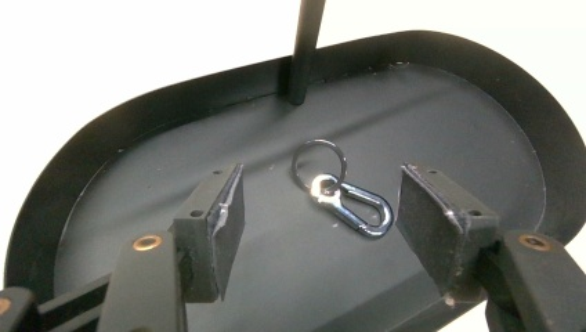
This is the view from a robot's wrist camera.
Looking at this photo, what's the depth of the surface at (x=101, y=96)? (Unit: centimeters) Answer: Roughly 18.5cm.
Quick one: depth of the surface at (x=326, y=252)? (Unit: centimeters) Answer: Depth: 15.7cm.
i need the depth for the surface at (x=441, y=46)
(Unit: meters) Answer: Close to 0.214m.
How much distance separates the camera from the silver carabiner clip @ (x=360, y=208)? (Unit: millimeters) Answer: Close to 170mm.
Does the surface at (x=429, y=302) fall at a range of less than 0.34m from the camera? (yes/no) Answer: yes
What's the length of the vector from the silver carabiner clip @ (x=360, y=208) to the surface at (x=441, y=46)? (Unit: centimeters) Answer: ~13.7cm
